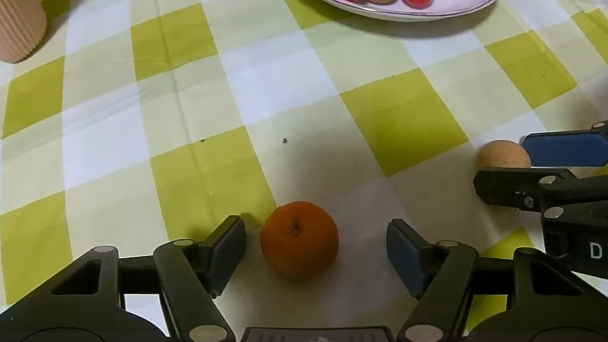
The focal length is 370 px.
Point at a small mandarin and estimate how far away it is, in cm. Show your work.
Location: (298, 239)
Edges: (264, 257), (335, 223)
Span in the image = √((335 - 264)² + (257 - 223)²) = 79 px
Real span ≈ 3.2 cm
Depth = focal length · real span / span in the image = 370 · 3.2 / 79 = 15.0 cm
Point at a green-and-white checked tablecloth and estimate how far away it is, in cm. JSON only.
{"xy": [182, 41], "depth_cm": 22.3}
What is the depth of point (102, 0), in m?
0.24
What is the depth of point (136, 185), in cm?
17.3
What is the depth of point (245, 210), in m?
0.17
